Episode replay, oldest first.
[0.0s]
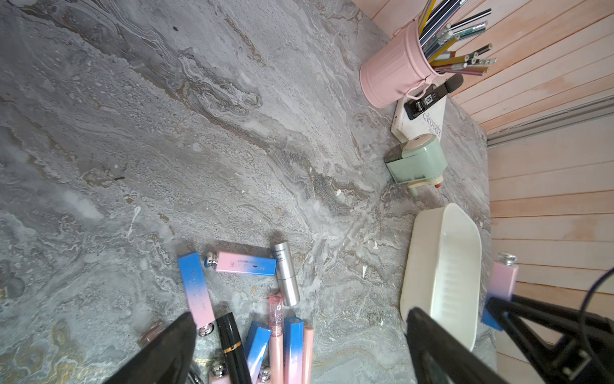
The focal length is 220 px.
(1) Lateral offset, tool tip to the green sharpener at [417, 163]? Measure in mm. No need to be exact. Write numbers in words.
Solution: Right one hundred ninety-seven millimetres.
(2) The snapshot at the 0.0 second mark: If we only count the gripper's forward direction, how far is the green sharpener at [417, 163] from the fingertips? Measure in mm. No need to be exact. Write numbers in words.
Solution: Two hundred eighty-seven millimetres.
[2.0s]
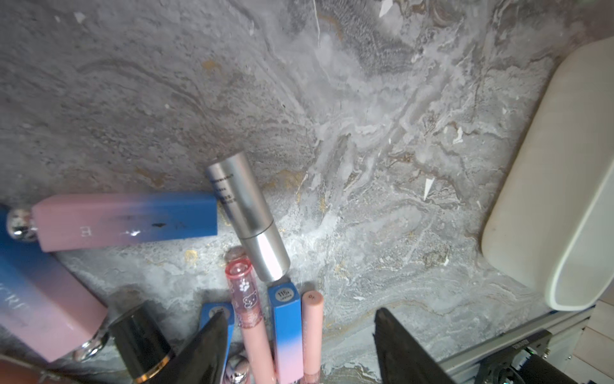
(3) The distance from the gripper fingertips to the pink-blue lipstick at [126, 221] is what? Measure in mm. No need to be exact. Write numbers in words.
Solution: Ninety-two millimetres.
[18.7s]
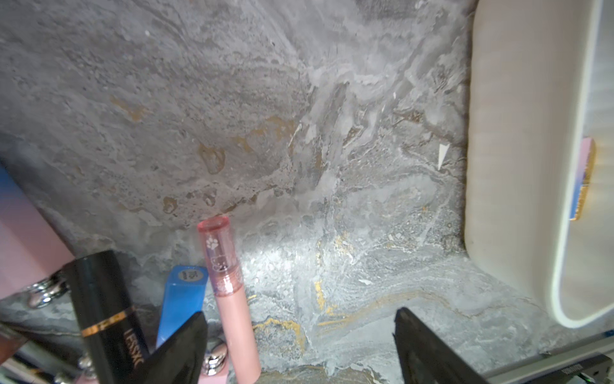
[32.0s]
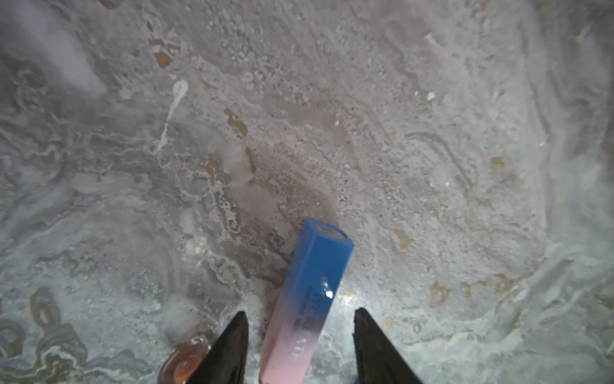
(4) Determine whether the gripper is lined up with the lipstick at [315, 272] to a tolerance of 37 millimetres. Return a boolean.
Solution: True
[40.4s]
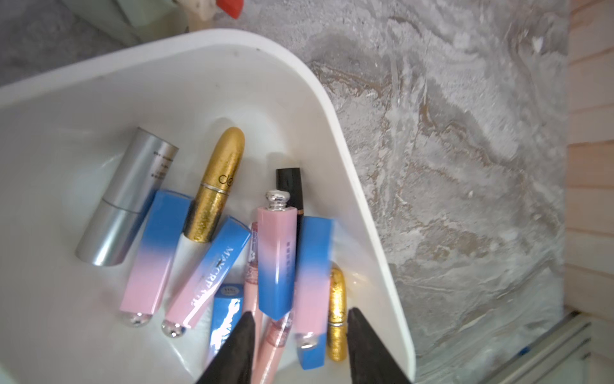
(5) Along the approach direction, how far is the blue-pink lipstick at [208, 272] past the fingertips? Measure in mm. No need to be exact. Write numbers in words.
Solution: Forty-two millimetres.
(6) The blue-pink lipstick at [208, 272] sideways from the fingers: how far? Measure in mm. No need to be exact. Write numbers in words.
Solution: Left sixty millimetres.
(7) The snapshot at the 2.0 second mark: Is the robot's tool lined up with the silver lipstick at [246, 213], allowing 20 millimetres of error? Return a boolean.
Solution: False
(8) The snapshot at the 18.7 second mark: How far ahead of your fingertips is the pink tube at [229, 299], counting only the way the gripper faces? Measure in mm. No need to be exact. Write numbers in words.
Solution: Twenty-two millimetres.
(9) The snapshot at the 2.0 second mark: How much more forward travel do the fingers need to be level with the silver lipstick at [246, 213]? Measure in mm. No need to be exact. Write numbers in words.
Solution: Thirty-eight millimetres.
